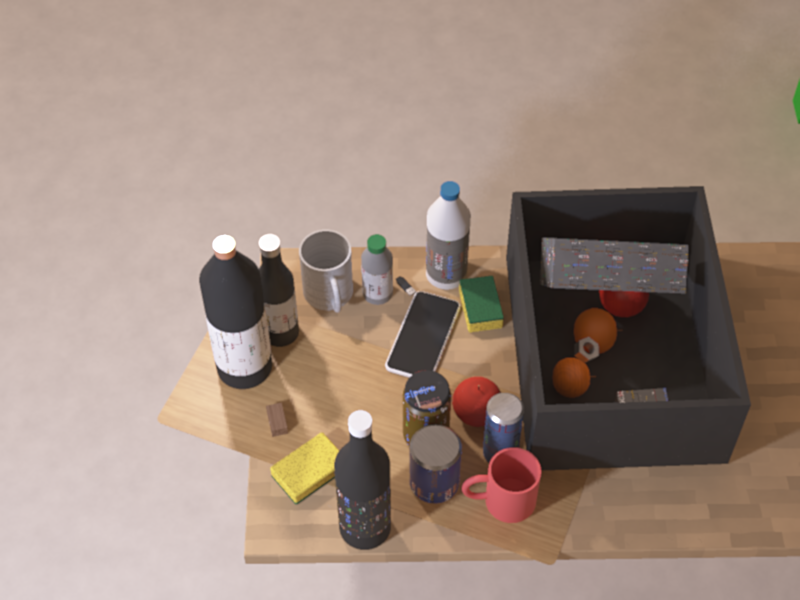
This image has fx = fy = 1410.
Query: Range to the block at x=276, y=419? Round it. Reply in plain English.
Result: Maybe 213 centimetres.
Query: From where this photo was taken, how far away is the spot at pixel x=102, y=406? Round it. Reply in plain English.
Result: It's about 300 centimetres away.
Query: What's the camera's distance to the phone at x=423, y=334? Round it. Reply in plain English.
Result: Approximately 223 centimetres.
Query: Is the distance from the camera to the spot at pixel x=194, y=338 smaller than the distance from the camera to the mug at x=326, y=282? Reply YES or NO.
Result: NO.
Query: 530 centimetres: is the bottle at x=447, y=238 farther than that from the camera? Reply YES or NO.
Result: NO.
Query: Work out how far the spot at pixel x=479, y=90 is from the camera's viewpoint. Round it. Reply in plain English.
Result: I'd say 354 centimetres.
